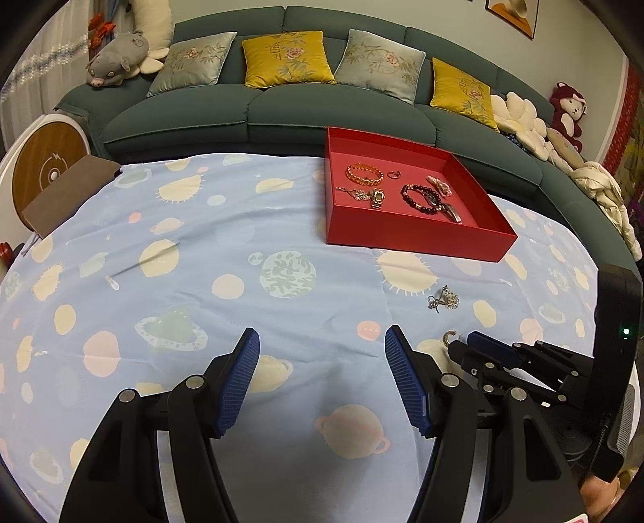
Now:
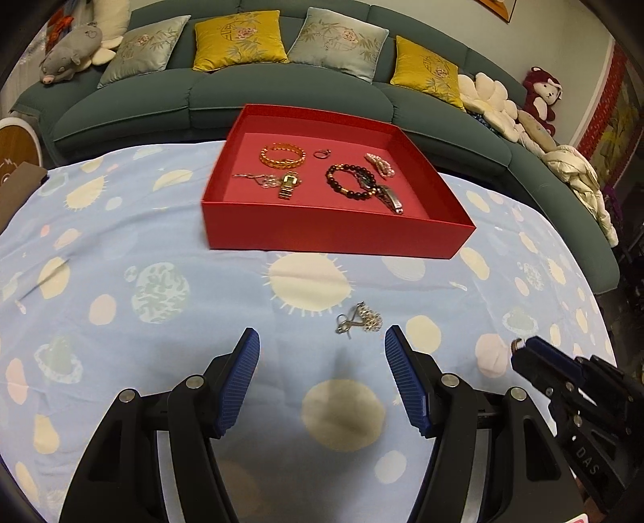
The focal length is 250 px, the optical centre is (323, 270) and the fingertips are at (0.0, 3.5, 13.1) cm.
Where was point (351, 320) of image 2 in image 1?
[438, 299]
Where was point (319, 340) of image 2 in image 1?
[418, 313]
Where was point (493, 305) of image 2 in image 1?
[531, 299]
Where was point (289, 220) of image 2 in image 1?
[389, 224]
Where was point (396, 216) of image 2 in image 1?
[460, 225]
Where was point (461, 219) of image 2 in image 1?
[506, 230]
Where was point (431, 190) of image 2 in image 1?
[482, 208]
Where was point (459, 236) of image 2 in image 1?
[504, 243]
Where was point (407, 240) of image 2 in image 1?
[470, 245]
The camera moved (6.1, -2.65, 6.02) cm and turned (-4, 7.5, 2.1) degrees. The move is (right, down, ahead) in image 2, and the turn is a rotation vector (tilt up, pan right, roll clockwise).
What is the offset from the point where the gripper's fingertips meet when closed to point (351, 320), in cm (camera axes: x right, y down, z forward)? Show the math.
Same point in image 1: (438, 299)
Lens distortion: too large to triangulate
Depth by eye ≈ 17.6 cm
Right of the camera = (x - centre x) * depth / focal length = (351 - 323) * 17.6 / 250 = 2.0 cm
Down from the camera = (y - centre y) * depth / focal length = (320 - 270) * 17.6 / 250 = 3.5 cm
From the fingertips = (right, down, depth) - fingertips = (2.0, 3.5, 17.6) - (0.0, 3.5, 13.1) = (2.0, 0.0, 4.5) cm
If I closed now, would that point be between the fingertips? no
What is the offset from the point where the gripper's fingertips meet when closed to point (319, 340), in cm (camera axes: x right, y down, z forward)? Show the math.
Same point in image 1: (418, 313)
Lens distortion: too large to triangulate
Depth by eye ≈ 16.3 cm
Right of the camera = (x - centre x) * depth / focal length = (319 - 323) * 16.3 / 250 = -0.3 cm
Down from the camera = (y - centre y) * depth / focal length = (340 - 270) * 16.3 / 250 = 4.6 cm
From the fingertips = (right, down, depth) - fingertips = (-0.3, 4.6, 16.3) - (0.0, 3.5, 13.1) = (-0.3, 1.1, 3.2) cm
If I closed now, would that point be between the fingertips? no
